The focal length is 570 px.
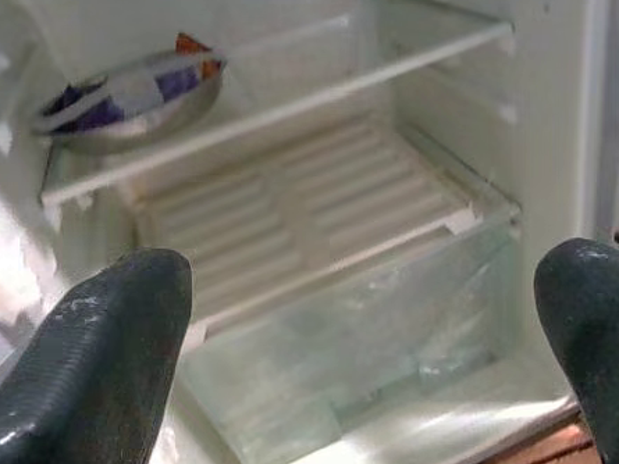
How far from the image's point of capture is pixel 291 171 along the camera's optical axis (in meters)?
0.675

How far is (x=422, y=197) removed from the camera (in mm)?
573

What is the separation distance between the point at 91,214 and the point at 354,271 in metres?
0.244

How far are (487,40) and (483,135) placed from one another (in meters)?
0.101

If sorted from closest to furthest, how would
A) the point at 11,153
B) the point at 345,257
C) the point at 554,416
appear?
1. the point at 11,153
2. the point at 345,257
3. the point at 554,416

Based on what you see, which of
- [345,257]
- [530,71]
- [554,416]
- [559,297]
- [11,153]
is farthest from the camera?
[554,416]

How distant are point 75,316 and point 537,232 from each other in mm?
535

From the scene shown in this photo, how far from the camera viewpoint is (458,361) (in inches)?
26.27

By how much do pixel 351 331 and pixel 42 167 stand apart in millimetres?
318

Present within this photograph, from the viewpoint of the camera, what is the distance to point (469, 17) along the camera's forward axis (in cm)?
50.1

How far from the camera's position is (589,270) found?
86 millimetres

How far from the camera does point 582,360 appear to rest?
0.275ft

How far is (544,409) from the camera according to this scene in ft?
2.061

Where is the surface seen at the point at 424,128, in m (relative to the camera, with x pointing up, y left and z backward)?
(0.127, -0.141, -0.693)

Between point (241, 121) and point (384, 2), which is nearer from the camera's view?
point (241, 121)

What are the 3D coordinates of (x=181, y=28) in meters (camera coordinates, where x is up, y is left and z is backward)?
(0.219, 0.138, -0.621)

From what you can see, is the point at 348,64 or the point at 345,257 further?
the point at 345,257

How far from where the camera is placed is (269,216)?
2.011 ft

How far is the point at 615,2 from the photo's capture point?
354 millimetres

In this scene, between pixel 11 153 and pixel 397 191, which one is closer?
pixel 11 153

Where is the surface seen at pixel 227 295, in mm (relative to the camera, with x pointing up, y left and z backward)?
(-59, 77, -530)

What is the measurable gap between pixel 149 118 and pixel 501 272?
394mm

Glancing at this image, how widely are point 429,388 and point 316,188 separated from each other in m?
0.275
